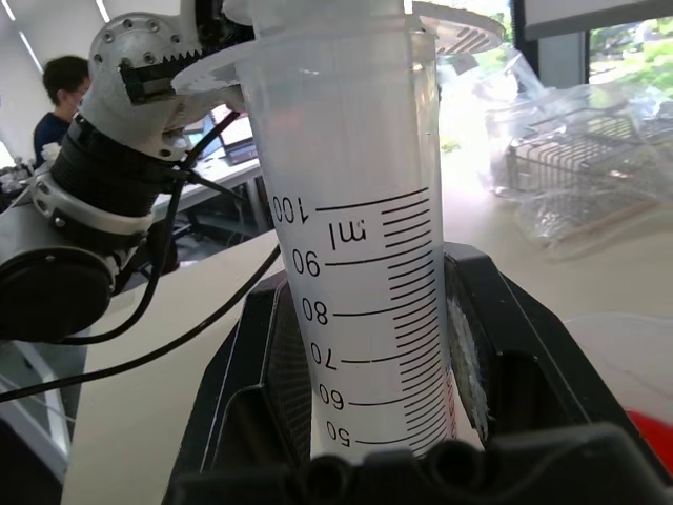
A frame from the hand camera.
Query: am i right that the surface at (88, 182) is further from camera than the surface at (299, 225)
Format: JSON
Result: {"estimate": true}
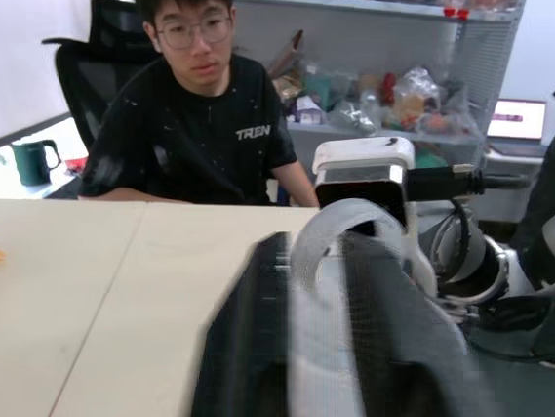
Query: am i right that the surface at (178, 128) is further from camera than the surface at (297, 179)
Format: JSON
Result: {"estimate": false}
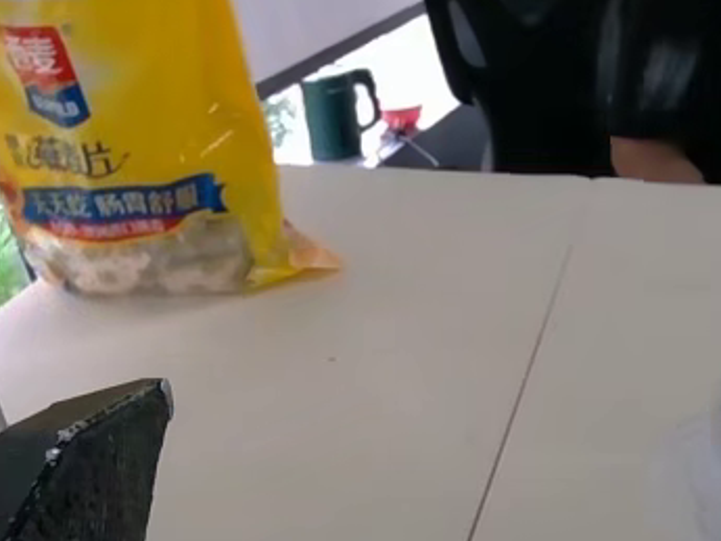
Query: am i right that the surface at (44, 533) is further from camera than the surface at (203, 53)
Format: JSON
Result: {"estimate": false}
